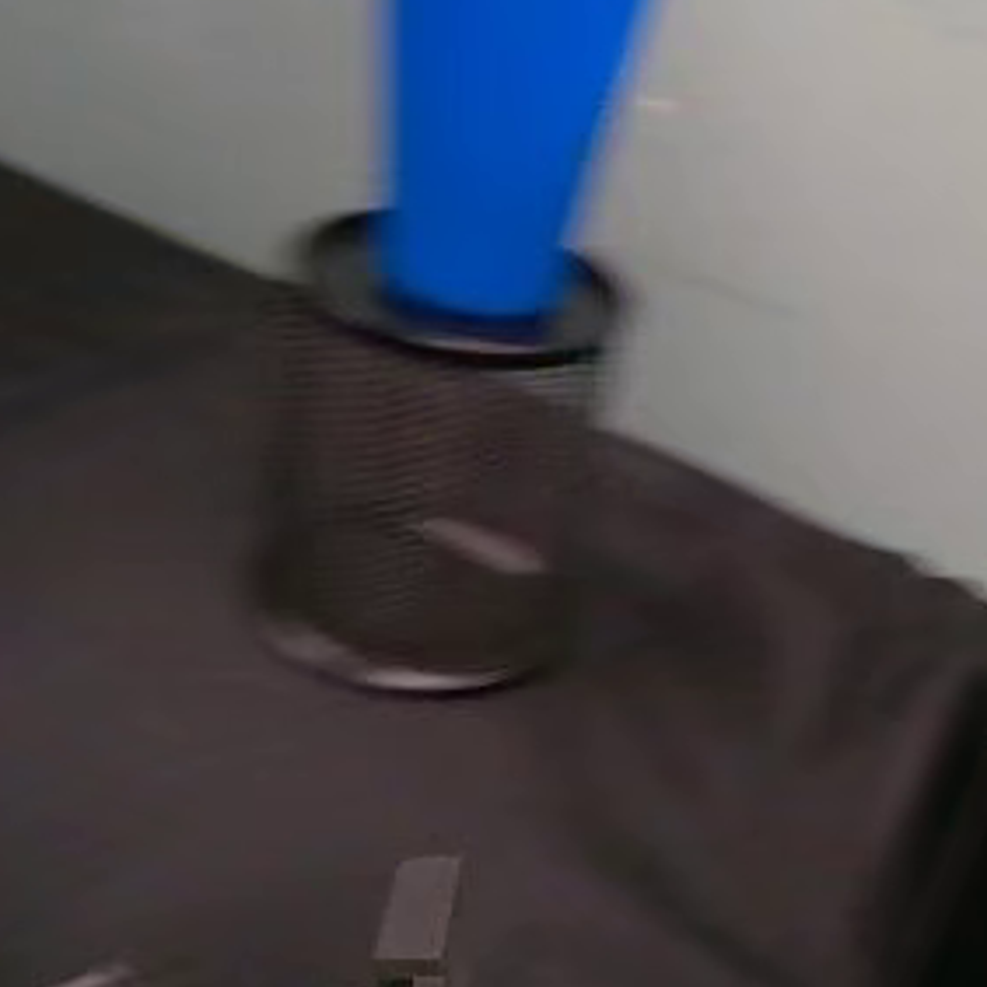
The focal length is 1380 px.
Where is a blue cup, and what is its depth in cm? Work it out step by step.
Position in the image: (512, 19)
Edges: (388, 112), (608, 115)
Span in the image = √((608 − 388)² + (115 − 112)²) = 220 px
Real span ≈ 4.8 cm
Depth = focal length × real span ÷ span in the image = 1380 × 4.8 ÷ 220 = 30.1 cm
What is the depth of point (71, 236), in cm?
54.4
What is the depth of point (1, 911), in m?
0.260
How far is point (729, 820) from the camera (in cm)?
32.4
